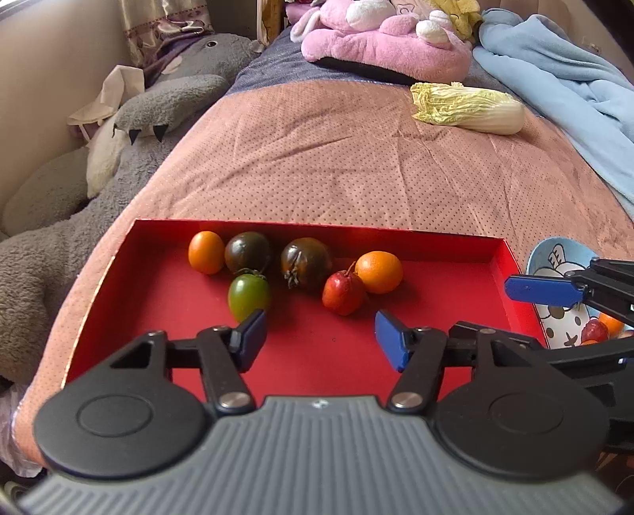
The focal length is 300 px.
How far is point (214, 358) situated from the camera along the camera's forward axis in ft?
0.260

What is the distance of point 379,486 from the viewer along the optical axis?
3.7 cm

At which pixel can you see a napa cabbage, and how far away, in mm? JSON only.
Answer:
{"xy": [468, 107], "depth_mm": 392}

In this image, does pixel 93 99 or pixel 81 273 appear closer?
pixel 81 273

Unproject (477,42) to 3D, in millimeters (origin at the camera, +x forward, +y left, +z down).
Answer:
(912, -668, -862)

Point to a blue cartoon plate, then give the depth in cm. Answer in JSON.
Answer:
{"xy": [555, 258], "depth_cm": 25.2}

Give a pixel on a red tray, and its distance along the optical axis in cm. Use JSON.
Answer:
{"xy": [159, 297], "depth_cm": 20.5}

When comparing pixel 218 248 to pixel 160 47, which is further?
pixel 160 47

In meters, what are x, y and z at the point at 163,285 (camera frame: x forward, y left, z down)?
(0.212, 0.128, 0.034)

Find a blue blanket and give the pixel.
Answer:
(555, 79)

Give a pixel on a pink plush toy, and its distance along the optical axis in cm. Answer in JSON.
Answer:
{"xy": [380, 44], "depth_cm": 45.9}

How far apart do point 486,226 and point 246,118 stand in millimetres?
334

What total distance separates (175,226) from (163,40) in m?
1.269

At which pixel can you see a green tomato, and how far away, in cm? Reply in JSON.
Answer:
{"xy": [249, 292], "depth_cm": 18.7}

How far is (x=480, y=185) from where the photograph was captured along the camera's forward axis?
329 millimetres

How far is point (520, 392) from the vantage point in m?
0.052

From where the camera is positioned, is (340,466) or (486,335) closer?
(340,466)

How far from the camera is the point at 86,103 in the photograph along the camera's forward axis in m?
0.806

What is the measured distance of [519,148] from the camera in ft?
1.282

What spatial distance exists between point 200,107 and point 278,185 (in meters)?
0.591

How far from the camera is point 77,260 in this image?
0.479 metres

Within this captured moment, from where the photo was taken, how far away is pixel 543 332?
16.7 cm

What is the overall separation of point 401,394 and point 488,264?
237mm
